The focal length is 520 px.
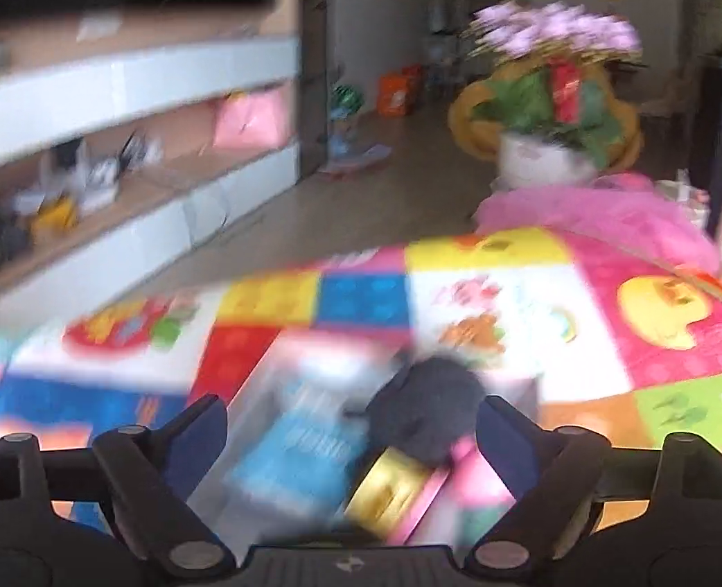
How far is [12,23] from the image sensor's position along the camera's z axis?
3.339ft

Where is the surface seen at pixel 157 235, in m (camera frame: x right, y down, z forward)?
(-0.683, -0.194, 1.641)

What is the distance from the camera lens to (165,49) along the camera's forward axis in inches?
58.42

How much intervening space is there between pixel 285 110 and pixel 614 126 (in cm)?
159.1

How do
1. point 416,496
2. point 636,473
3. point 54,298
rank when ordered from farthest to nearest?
point 54,298 → point 416,496 → point 636,473

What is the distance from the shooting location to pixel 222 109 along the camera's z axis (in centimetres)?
216.0

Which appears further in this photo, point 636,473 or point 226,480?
point 226,480

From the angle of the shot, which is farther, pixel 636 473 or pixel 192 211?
pixel 192 211

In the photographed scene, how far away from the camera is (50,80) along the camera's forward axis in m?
1.103

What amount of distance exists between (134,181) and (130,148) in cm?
17.2

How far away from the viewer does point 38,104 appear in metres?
1.092

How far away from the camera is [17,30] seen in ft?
3.509

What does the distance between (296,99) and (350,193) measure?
0.533 m

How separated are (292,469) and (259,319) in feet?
0.750

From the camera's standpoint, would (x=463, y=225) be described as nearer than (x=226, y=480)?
No

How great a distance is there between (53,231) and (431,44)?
509.1cm

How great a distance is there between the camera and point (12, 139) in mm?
1040

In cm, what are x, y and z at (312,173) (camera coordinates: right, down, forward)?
(-25.3, -62.2, 263.2)

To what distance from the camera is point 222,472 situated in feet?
0.961

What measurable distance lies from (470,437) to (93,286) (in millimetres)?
1424

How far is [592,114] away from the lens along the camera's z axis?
1.075 meters

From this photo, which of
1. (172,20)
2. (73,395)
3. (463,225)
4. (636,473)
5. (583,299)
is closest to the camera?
(636,473)

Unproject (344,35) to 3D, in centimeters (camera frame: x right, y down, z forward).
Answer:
(-11.0, -183.8, 337.4)
